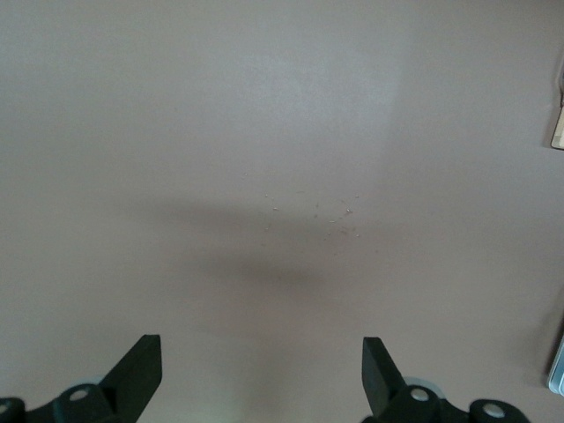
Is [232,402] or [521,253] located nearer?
[521,253]

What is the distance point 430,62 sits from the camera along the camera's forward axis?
1.601 ft

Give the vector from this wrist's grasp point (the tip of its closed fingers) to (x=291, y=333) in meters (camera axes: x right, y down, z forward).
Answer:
(0.021, 0.139, 0.416)

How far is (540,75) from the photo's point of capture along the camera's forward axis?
0.493m

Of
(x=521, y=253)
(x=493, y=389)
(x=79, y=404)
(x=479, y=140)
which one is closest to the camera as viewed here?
(x=79, y=404)

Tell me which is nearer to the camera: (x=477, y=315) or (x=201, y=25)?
(x=201, y=25)

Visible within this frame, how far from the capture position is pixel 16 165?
0.516 m

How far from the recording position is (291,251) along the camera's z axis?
21.61 inches

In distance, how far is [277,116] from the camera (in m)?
0.503

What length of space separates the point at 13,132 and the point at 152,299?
326 millimetres

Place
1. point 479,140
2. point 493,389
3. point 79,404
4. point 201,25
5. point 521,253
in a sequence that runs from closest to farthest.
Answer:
point 79,404
point 201,25
point 479,140
point 521,253
point 493,389

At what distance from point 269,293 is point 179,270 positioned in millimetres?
151

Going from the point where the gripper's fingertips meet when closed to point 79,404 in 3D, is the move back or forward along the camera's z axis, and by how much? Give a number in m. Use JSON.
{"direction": "back", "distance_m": 0.064}

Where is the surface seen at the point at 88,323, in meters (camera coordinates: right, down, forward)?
(-0.333, 0.184, 0.574)

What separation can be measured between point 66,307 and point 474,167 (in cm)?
69.7

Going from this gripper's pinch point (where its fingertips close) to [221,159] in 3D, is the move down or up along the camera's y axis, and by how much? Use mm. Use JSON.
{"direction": "up", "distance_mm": 147}

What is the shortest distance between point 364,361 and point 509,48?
0.526m

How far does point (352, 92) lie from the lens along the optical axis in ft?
1.629

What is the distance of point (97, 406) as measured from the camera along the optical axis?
0.101 m

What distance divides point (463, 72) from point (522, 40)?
90mm

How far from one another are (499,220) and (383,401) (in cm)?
52.3

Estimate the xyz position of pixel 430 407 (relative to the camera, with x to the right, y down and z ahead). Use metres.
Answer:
(0.042, 0.056, 0.099)

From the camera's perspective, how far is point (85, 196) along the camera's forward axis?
1.728ft

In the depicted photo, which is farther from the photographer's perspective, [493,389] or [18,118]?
[493,389]

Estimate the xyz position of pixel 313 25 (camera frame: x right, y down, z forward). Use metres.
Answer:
(0.040, -0.266, 0.476)

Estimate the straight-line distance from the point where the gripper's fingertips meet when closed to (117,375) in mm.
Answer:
66

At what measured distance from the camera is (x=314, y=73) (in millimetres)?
490
